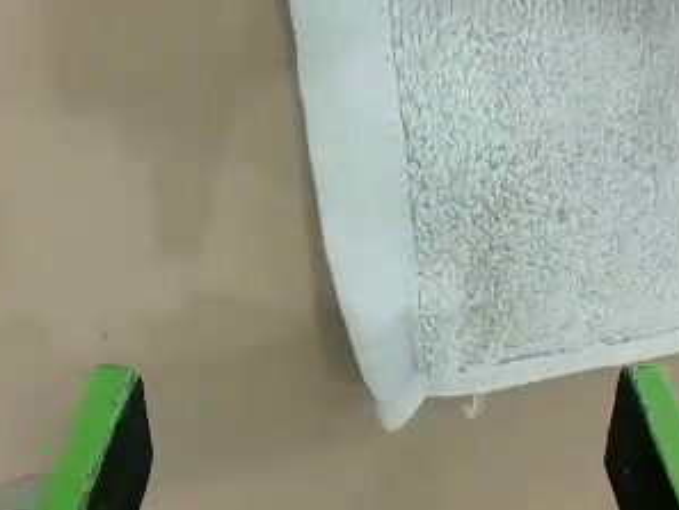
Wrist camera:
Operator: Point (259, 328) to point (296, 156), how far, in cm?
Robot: 4.1 cm
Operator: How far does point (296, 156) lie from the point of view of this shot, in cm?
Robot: 16.1 cm
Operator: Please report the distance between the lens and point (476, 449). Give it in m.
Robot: 0.204 m
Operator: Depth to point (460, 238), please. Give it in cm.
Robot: 17.3 cm
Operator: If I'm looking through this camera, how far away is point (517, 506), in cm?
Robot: 21.6 cm
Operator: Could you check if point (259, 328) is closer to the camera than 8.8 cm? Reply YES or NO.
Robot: NO
